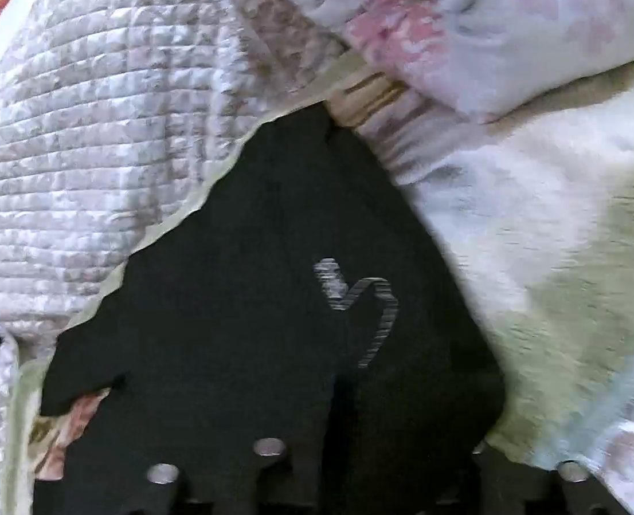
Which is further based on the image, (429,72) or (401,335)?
(429,72)

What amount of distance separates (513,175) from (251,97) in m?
0.42

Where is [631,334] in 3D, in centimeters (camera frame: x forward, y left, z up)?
(8.0, -10.3, -2.3)

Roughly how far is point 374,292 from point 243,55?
42.3cm

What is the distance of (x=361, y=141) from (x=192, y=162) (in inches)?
13.56

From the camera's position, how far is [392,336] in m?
0.12

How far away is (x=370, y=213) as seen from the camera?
0.563 ft

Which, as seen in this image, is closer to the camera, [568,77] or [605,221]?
[605,221]

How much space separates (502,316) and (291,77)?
464 millimetres

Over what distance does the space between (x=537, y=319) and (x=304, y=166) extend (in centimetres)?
17.6

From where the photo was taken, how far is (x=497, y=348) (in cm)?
11.4

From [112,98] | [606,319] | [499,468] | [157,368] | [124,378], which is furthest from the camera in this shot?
[112,98]

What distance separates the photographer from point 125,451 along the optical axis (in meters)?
0.21

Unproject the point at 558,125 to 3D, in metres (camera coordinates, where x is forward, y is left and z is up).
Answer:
(0.135, -0.114, 0.069)

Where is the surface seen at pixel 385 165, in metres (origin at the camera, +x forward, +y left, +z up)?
(0.216, -0.042, 0.059)

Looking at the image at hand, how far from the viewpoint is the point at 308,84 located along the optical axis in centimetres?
43.9

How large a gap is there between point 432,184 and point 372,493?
0.15 meters

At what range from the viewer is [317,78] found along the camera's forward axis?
1.432ft

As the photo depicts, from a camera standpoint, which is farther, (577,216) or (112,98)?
(112,98)

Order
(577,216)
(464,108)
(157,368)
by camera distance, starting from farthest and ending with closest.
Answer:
(157,368), (464,108), (577,216)

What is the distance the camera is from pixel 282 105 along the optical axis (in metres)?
0.42

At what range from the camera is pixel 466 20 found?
0.410 feet

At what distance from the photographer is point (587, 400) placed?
3.29 inches
